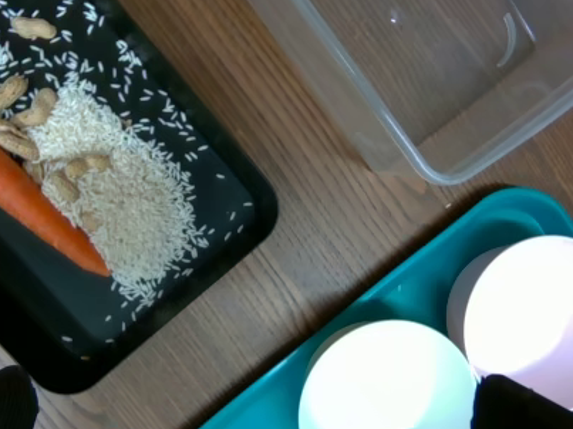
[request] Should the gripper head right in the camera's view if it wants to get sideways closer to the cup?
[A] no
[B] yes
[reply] B
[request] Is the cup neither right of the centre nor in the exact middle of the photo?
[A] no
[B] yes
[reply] A
